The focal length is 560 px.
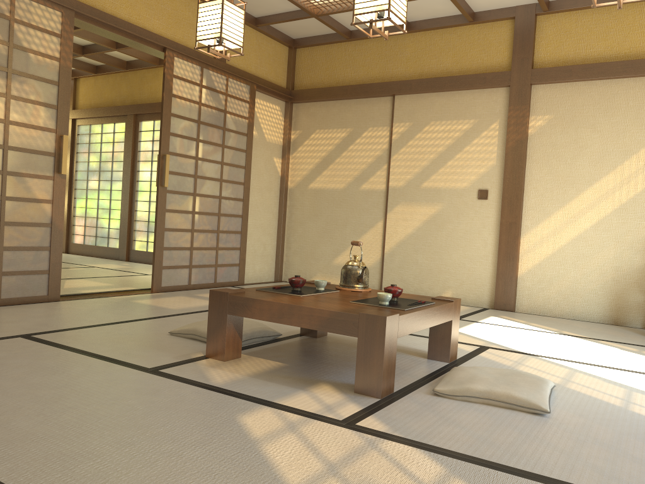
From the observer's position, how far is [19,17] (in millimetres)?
3992

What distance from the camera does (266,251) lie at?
6813mm

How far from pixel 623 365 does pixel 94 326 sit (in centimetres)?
323

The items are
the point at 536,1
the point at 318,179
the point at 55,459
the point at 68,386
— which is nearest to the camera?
the point at 55,459

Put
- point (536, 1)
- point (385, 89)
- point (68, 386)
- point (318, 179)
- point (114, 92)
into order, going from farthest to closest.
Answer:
point (114, 92) → point (318, 179) → point (385, 89) → point (536, 1) → point (68, 386)

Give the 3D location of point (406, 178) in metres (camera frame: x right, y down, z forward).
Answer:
(0.93, -0.70, 6.15)

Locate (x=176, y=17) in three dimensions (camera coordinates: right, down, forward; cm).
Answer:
(-140, -215, 535)

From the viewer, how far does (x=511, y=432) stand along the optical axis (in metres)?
2.05

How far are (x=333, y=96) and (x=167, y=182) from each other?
2.38 metres

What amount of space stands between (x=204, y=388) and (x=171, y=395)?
0.16m

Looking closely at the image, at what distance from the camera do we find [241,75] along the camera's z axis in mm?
6097

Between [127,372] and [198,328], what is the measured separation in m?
0.78

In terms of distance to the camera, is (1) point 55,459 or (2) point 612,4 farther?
(2) point 612,4

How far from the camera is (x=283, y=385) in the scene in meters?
2.46

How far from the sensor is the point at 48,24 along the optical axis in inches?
164

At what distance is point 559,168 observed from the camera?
5.32 m

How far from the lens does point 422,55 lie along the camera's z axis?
19.9 feet

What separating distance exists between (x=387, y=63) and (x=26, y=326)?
4.59 meters

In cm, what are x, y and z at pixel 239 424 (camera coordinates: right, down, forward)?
(-29, 64, 195)

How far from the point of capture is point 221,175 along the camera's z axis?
588 centimetres

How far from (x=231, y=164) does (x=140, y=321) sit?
8.69 feet

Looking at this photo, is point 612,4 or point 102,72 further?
point 102,72

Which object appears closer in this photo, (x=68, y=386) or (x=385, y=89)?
(x=68, y=386)
